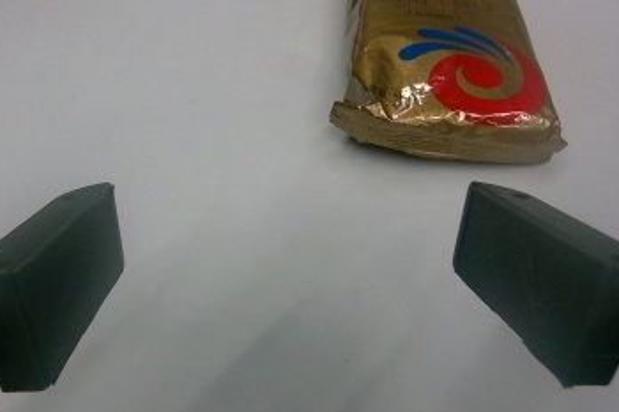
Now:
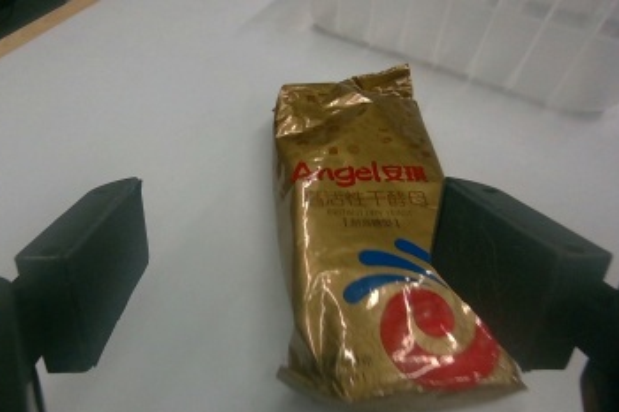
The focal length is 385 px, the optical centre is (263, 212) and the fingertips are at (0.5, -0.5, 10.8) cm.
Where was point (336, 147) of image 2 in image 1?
out of view
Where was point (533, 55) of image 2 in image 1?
out of view
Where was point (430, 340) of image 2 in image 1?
[476, 89]
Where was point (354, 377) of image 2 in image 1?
[400, 107]
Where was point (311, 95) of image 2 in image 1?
out of view
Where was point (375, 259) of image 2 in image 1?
[433, 34]
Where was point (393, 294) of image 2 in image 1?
[446, 56]
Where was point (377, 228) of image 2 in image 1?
[439, 19]
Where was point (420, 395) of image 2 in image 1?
[459, 131]
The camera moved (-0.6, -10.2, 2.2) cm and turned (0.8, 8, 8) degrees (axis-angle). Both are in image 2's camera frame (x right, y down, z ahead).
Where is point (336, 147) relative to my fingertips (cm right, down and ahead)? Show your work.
In image 1: out of view, so can't triangulate
Estimated depth ≈ 19.2 cm
Right of the camera = (x - centre x) · depth / focal length = (336 - 263) · 19.2 / 385 = 3.6 cm
Down from the camera = (y - centre y) · depth / focal length = (147 - 212) · 19.2 / 385 = -3.2 cm
Offset = (right, down, depth) - fingertips = (3.6, -3.2, 19.2) - (0.5, -0.5, 10.8) = (3.1, -2.7, 8.4) cm
Between the fingers? no
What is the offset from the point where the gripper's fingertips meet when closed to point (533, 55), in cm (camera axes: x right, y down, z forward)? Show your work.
In image 1: out of view, so can't triangulate
Estimated depth ≈ 22.6 cm
Right of the camera ≈ 16.0 cm
Down from the camera ≈ -9.3 cm
Offset = (right, down, depth) - fingertips = (16.0, -9.3, 22.6) - (0.5, -0.5, 10.8) = (15.5, -8.8, 11.8) cm
Between the fingers? no
